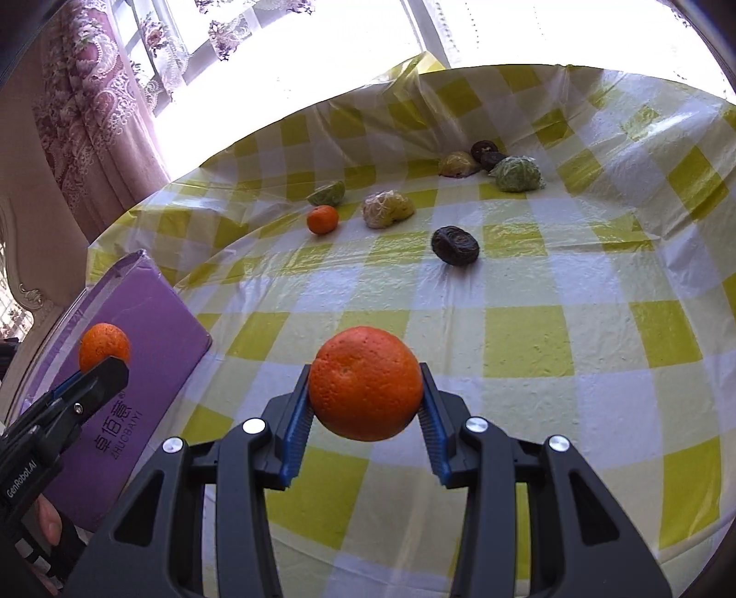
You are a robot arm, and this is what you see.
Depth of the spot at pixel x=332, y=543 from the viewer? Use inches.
Roughly 4.3 in
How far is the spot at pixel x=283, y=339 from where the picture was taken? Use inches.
Roughly 9.4 in
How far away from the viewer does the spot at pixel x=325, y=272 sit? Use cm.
Roughly 29.3 cm
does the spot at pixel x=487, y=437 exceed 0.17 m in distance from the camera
No
